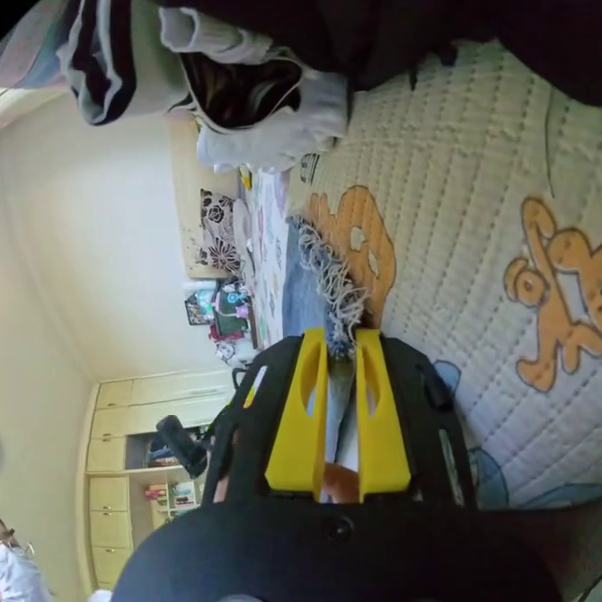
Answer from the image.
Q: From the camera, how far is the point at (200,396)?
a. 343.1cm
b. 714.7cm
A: a
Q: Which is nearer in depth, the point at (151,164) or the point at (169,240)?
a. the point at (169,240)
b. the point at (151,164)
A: b
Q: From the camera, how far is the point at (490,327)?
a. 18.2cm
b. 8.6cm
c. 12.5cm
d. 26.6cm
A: b
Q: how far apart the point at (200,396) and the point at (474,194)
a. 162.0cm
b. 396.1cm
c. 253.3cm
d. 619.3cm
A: b
